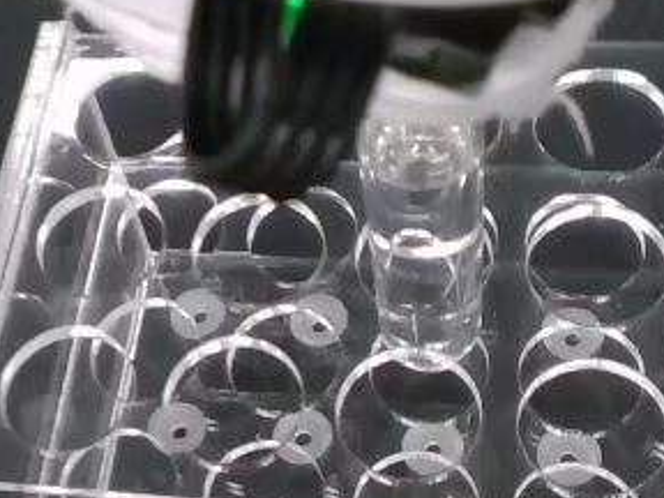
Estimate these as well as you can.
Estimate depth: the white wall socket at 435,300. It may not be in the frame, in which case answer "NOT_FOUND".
NOT_FOUND
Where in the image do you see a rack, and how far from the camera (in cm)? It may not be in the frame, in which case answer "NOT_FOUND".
245,443, 25.6 cm
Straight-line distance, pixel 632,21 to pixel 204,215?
10.2 cm
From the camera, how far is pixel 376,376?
26.2 cm
